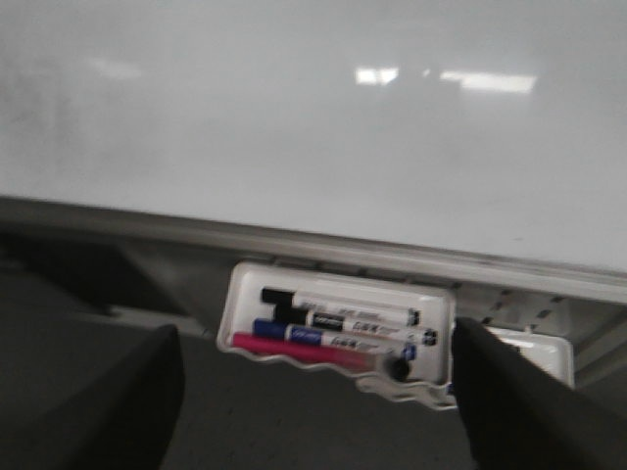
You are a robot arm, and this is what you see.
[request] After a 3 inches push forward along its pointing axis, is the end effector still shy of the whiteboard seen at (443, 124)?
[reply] Yes.
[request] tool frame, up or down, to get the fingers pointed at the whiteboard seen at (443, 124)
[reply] It's up.
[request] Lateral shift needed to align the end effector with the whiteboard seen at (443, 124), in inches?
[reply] 2.7 inches to the right or so.
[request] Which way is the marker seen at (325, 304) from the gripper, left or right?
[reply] The marker seen at (325, 304)? right.
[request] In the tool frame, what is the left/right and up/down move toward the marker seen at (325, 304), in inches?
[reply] It's 0.4 inches to the right and 5.8 inches down.
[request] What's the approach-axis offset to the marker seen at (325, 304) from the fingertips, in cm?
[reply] 27.8 centimeters or so.
